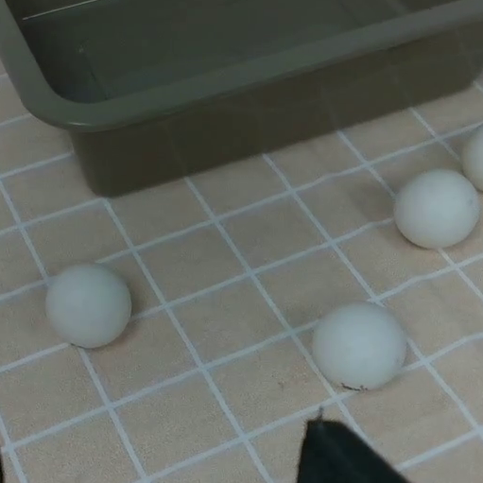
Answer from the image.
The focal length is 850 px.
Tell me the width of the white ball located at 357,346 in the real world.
0.039 m
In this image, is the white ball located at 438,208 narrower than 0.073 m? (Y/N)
Y
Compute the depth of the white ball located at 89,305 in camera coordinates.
0.382 m
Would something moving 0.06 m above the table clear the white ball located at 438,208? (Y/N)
Y
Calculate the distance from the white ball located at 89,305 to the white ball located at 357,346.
0.118 m
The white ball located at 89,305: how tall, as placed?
0.037 m
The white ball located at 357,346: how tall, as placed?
0.037 m
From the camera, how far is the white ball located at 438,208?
0.414 m
